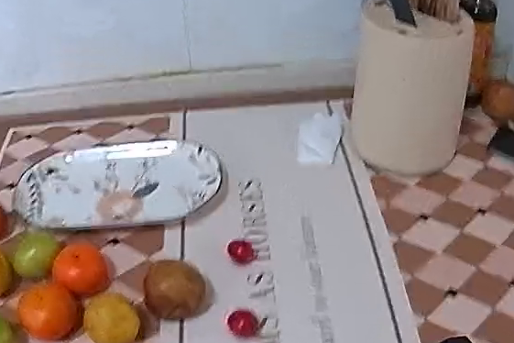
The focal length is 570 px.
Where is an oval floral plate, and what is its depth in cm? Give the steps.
Position in the image: (159, 182)
Edge pixels: (14, 193), (220, 177)
Size in pixels = √((220 − 14)² + (193 − 177)²) = 207 px
Physical size ≈ 27.9 cm
Depth = focal length × physical size / size in pixels = 570 × 27.9 / 207 = 76.8 cm
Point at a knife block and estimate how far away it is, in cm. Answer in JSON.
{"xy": [410, 70], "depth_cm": 63.0}
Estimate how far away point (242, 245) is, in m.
0.64
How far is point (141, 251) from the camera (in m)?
0.67
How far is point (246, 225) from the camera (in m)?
0.69
